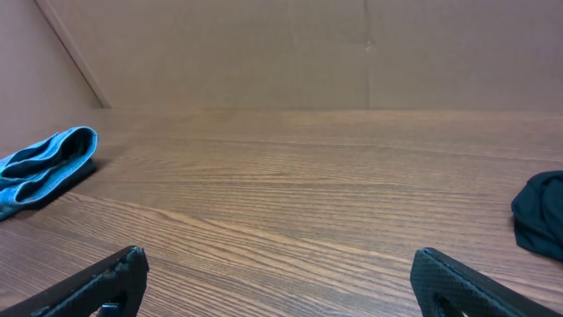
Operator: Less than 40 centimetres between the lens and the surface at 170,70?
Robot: No
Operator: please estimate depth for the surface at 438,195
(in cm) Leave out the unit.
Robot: 35.4
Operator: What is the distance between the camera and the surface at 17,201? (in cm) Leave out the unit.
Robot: 44.4
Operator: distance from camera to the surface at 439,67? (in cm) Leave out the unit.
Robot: 51.0
